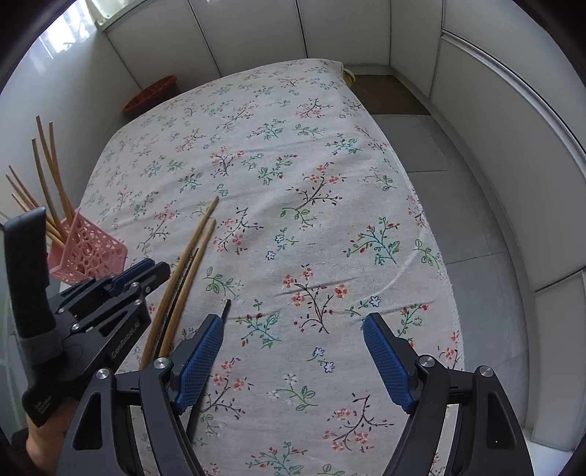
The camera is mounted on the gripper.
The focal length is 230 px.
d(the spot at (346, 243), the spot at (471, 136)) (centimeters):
65
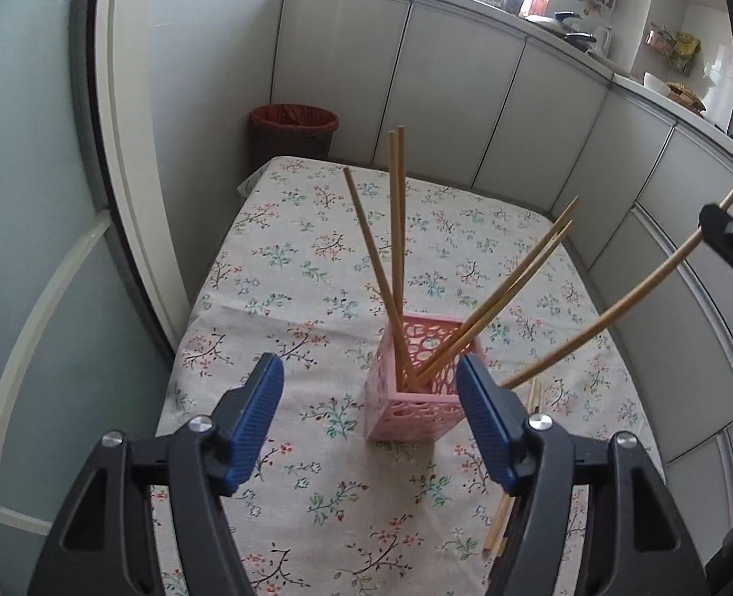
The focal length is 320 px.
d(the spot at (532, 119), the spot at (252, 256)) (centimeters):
108
